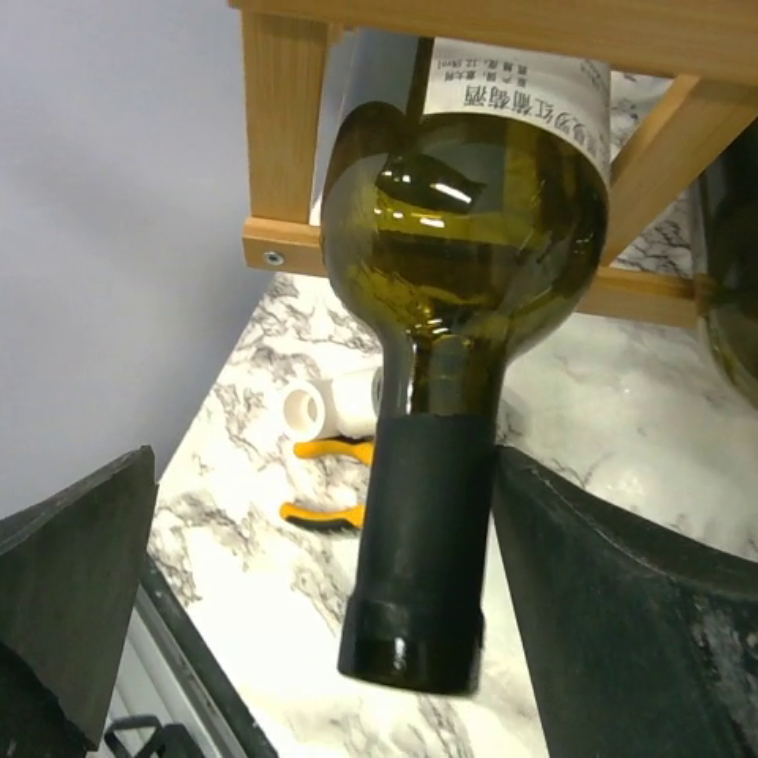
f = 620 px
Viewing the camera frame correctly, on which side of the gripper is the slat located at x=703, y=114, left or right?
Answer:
right
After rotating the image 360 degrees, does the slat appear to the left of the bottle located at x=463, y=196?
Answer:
no
